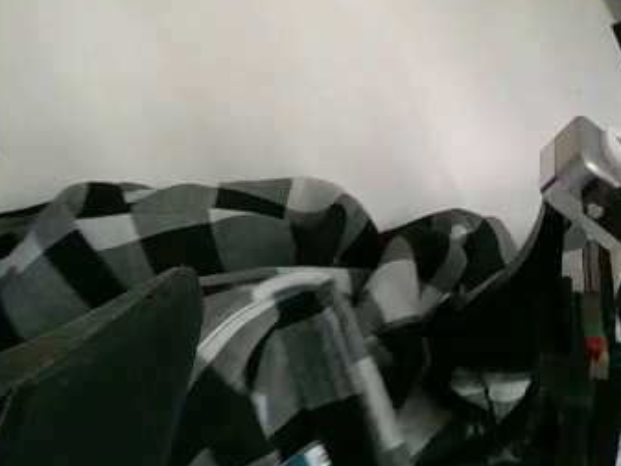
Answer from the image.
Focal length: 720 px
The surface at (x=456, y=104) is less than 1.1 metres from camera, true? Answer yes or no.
yes
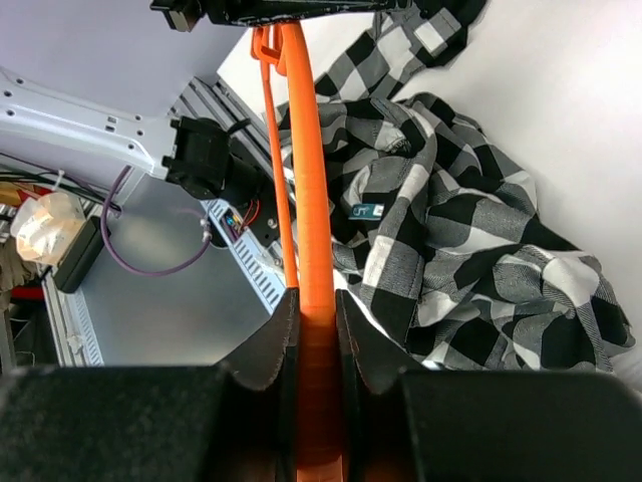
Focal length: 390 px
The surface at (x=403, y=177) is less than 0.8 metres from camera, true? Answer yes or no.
yes
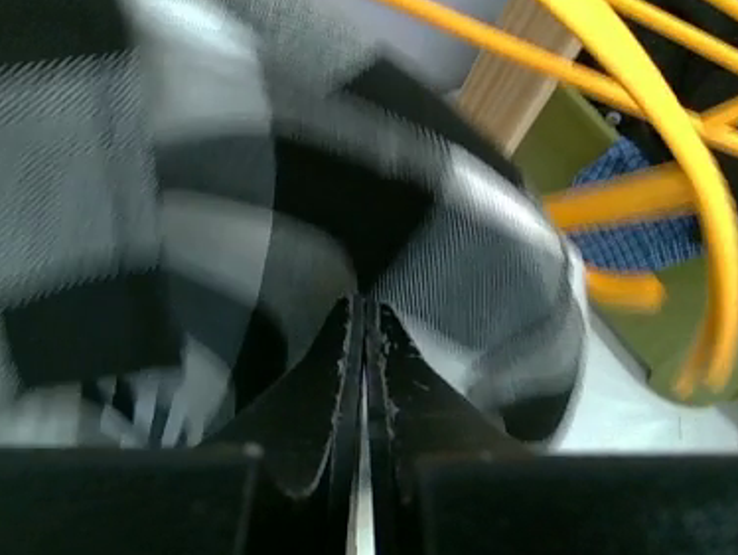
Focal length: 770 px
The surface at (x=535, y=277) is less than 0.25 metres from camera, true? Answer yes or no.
yes
